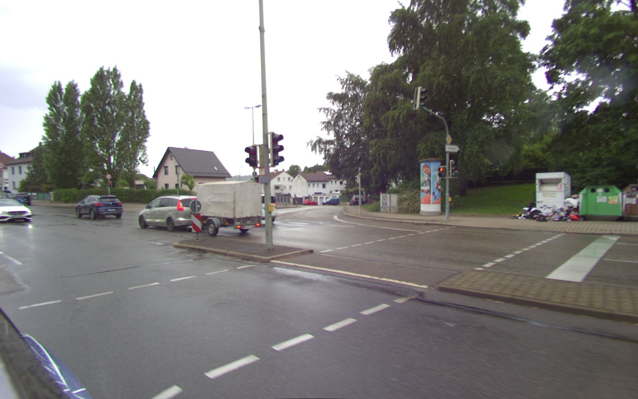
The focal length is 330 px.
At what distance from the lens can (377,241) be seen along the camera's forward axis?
36.5 ft

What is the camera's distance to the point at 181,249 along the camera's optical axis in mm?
10298

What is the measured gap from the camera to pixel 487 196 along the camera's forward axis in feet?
107

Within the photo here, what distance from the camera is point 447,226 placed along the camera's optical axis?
54.2 ft

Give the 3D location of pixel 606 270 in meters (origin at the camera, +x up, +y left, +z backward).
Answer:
(-1.35, -5.62, -6.37)

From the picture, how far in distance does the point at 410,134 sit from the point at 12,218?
993 inches

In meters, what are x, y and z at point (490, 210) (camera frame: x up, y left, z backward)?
(-0.76, -11.73, -22.00)

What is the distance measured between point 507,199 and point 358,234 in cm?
1988

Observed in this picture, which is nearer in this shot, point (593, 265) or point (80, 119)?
point (593, 265)

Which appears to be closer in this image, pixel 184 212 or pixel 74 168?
pixel 184 212

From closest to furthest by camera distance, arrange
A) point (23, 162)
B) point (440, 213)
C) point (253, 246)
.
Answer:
point (253, 246) < point (440, 213) < point (23, 162)

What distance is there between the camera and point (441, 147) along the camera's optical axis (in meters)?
21.0

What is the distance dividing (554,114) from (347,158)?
67.9 ft

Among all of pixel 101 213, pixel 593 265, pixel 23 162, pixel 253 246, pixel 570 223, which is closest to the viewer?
pixel 593 265

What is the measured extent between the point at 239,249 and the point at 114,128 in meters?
41.2

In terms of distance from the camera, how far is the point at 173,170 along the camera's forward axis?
55.1 metres

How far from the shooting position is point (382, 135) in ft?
93.8

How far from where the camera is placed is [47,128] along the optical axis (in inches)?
1694

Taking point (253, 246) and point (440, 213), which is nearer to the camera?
point (253, 246)

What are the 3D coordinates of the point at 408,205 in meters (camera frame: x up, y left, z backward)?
(-0.49, -6.43, -22.50)

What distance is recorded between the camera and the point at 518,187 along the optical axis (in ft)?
107

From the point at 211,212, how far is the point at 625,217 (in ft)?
58.1

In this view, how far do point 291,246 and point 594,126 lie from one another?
1823 cm
